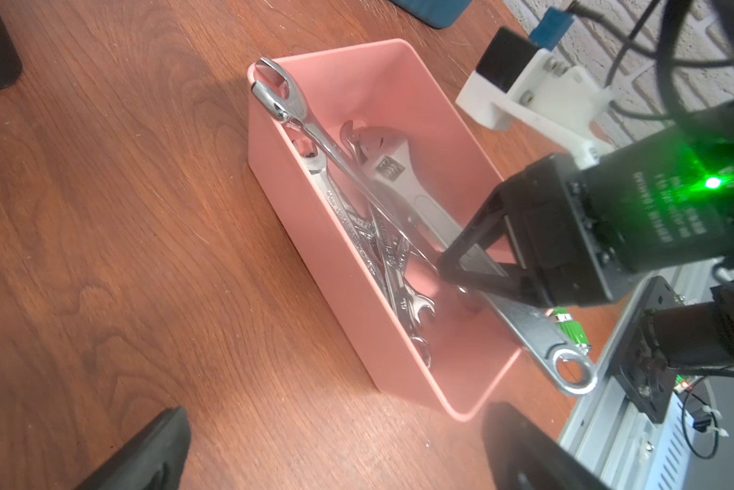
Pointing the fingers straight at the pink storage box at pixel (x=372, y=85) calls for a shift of 2.9 cm right and 6.9 cm up.
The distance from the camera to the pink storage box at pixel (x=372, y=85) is 29.2 cm.
